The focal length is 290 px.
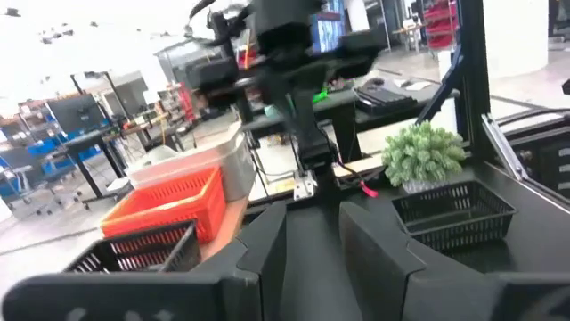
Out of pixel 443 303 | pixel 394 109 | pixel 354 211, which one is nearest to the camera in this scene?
pixel 443 303

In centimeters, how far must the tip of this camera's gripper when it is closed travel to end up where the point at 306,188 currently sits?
62.0

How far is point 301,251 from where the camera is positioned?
550mm

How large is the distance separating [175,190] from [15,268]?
3460 millimetres

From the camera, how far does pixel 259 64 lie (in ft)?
0.936

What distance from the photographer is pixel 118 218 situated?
37.6cm

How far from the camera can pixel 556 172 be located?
63.1cm

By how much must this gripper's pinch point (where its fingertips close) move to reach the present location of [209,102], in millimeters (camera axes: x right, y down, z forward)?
(-93, -84, 199)

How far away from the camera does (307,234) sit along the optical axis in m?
0.591

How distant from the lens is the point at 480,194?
485 millimetres

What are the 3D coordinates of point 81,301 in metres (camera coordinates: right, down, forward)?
(-0.026, 0.017, 0.036)

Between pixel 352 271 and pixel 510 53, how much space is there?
427.9cm

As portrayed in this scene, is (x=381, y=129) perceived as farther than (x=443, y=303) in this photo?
Yes

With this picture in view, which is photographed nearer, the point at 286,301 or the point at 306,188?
the point at 286,301

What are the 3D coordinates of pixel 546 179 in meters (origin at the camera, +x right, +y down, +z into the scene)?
(0.578, 0.037, 0.637)

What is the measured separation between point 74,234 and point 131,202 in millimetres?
3406

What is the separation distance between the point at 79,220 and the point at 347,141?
3635 millimetres

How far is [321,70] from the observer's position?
29.7cm

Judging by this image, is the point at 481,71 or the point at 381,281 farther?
the point at 481,71

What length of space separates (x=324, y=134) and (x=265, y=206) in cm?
23.3

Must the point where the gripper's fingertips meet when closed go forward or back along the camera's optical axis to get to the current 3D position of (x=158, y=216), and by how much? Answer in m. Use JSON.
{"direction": "forward", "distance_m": 0.256}

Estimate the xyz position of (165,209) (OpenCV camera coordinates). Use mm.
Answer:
(-154, 58, 363)

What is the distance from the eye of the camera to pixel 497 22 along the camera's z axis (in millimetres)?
3185

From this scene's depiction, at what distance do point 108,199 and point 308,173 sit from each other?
3.849 m

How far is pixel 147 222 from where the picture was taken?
36.8 centimetres

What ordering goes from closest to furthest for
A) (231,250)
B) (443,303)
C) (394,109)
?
(443,303) → (231,250) → (394,109)

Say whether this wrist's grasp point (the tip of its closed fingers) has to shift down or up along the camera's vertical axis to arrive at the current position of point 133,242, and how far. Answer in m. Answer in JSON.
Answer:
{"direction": "down", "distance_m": 0.084}
